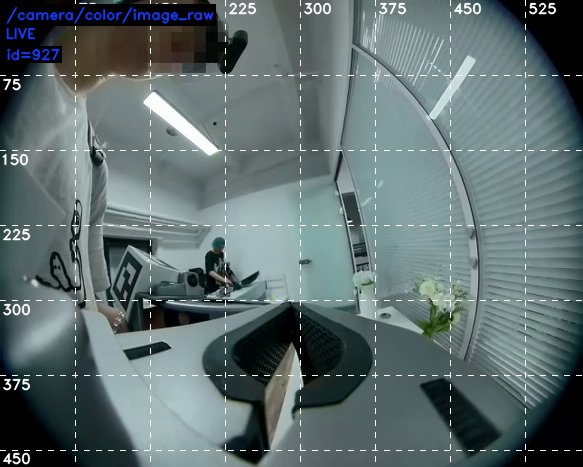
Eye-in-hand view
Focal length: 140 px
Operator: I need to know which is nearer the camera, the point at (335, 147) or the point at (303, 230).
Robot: point at (335, 147)
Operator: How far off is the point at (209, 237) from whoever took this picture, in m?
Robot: 2.88
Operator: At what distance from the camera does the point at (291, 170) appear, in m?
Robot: 2.62
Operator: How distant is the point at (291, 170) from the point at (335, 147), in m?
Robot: 1.19
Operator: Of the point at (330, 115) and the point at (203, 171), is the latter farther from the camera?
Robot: Yes.
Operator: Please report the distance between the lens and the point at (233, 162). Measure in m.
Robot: 2.60
